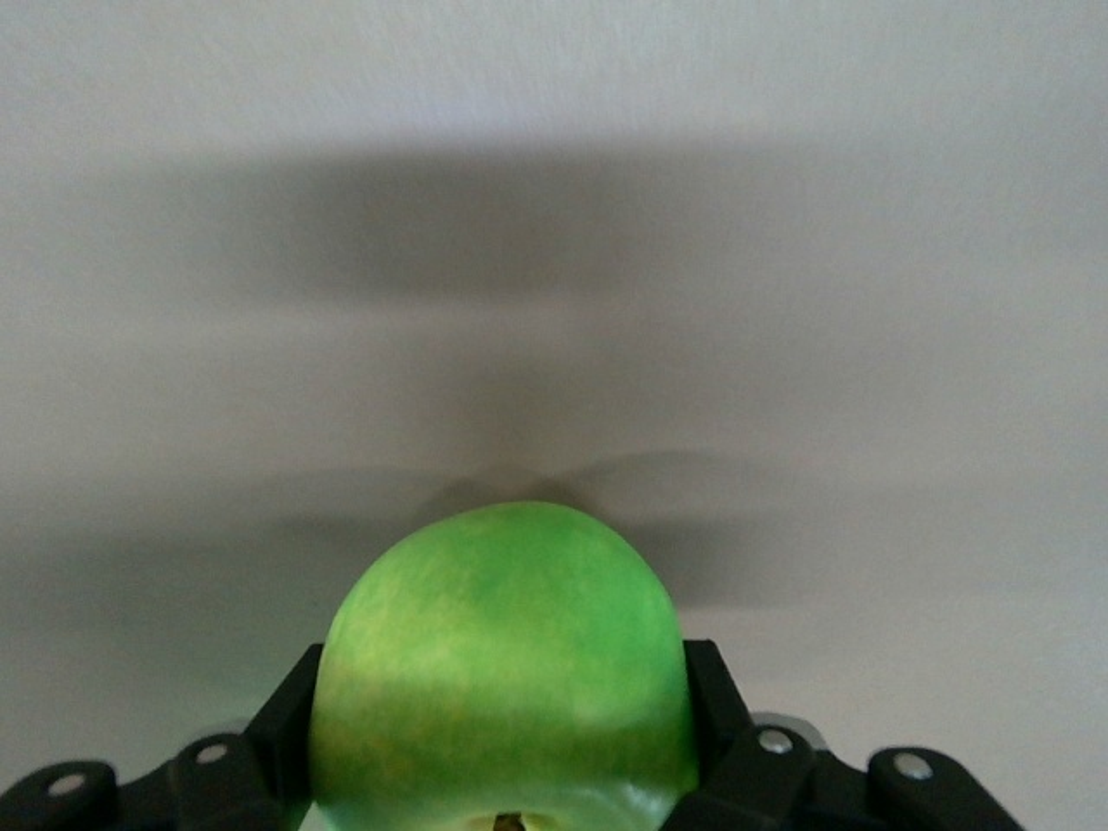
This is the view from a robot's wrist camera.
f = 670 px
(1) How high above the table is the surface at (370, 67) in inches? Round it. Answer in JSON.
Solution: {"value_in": 0}
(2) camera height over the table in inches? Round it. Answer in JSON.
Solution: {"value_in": 6}
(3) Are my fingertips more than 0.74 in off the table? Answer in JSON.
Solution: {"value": true}
